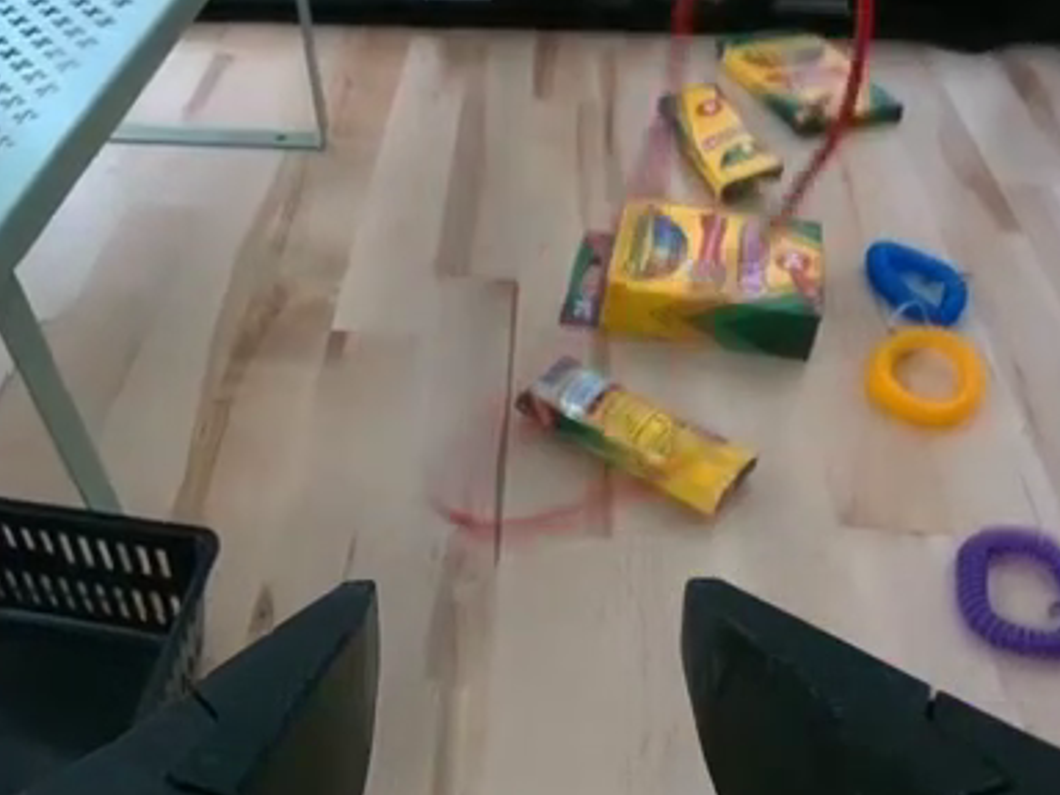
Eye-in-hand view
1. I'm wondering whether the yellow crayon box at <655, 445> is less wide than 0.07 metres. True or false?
true
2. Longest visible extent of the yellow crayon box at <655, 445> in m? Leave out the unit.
0.089
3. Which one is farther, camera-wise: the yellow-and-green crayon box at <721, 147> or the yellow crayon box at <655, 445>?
yellow-and-green crayon box
